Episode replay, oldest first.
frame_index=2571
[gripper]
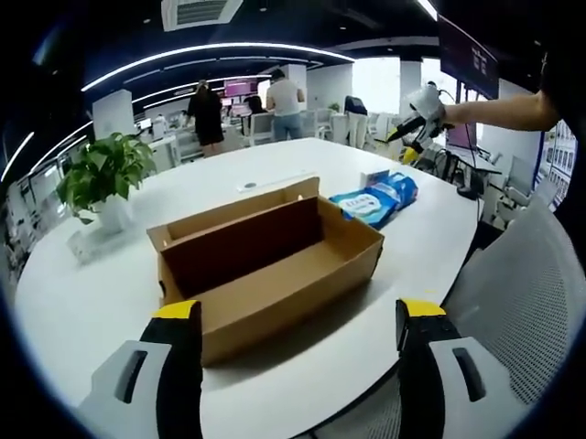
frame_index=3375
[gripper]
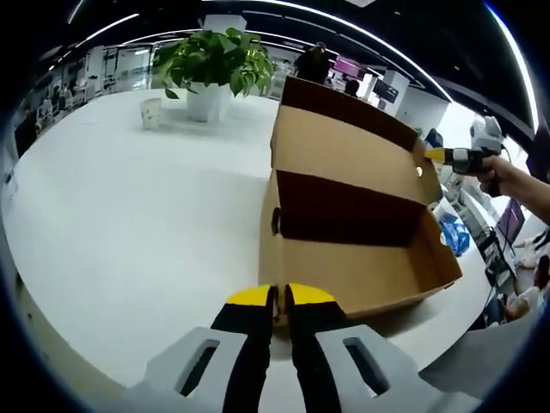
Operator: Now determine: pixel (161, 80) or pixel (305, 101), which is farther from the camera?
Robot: pixel (161, 80)
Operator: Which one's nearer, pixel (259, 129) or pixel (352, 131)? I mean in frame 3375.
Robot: pixel (352, 131)
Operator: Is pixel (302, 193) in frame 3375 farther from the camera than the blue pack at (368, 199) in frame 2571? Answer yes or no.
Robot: No
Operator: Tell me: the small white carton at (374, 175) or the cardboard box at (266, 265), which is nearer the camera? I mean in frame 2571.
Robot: cardboard box
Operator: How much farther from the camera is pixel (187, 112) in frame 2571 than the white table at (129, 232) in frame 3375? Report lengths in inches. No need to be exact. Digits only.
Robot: 77
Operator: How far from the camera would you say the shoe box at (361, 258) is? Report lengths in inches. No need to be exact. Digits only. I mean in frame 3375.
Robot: 9
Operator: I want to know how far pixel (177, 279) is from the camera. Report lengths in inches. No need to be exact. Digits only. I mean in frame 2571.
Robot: 10
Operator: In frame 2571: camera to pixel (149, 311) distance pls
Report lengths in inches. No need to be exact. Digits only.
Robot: 9
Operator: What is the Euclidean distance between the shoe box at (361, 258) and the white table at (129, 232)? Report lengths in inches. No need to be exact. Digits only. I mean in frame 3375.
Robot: 13
